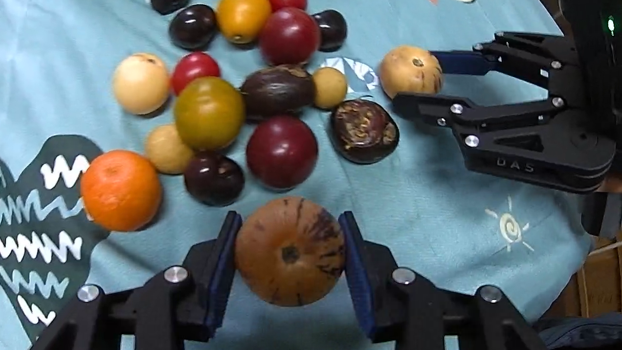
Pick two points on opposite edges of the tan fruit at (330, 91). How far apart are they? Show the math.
Real size ≈ 2.5 cm
Opposite edges: (329, 67), (331, 107)
Size in pixels = √((331 − 329)² + (107 − 67)²) = 40 px
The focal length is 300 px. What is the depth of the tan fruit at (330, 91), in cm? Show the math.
Distance = focal length × real size ÷ size in pixels = 300 × 2.5 ÷ 40 = 18.8 cm
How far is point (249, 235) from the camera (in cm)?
9.9
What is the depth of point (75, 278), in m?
0.128
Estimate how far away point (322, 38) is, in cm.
20.1
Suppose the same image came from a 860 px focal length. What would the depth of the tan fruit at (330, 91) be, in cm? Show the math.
Distance = focal length × real size ÷ size in pixels = 860 × 2.5 ÷ 40 = 53.8 cm
